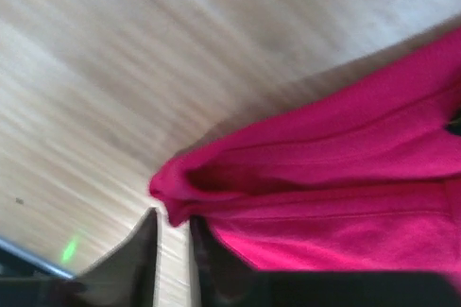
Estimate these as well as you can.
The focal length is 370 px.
With respect to the fingers, the crimson t-shirt located at (333,182) is located on the right.
The crimson t-shirt located at (333,182) sits 12 cm from the camera.
